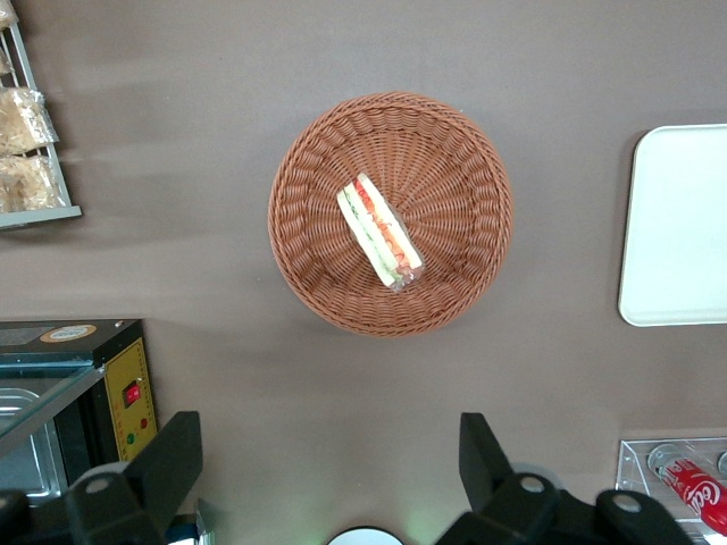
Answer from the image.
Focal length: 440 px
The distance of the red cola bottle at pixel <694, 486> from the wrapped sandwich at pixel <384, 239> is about 21.8 inches.
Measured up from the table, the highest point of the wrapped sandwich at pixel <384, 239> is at 5.0 inches.
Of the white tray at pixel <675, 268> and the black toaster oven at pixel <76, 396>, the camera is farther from the white tray.
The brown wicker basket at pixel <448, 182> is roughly 11.5 inches across.
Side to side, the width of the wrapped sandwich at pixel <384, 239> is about 2.1 inches.
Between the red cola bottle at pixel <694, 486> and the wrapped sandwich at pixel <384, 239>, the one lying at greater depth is the red cola bottle.
